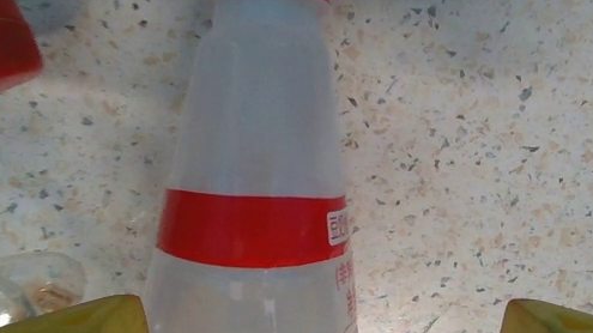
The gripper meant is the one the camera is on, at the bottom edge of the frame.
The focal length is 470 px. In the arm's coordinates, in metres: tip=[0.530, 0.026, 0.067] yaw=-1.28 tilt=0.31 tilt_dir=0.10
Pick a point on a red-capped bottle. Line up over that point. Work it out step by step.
Red-capped bottle: pixel (250, 224)
Where the gripper would land: (321, 308)
Offset right in the image ≈ -0.014 m
Offset up in the image ≈ 0.019 m
Image right, in the arm's axes = (cos(yaw), sin(yaw)) = (cos(-1.28), sin(-1.28)) = (0.287, -0.958)
Image up, in the arm's axes = (-sin(yaw), cos(yaw)) = (0.958, 0.287)
Move = offset right × image right + offset up × image up = -0.014 × (0.287, -0.958) + 0.019 × (0.958, 0.287) = (0.014, 0.019) m
Goal = tip + move = (0.530, 0.026) + (0.014, 0.019) = (0.544, 0.045) m
Distance to move = √(0.014² + 0.019²) = 0.024 m
Lined up already (within 0.02 m)? 0.024 ≥ 0.02, so no
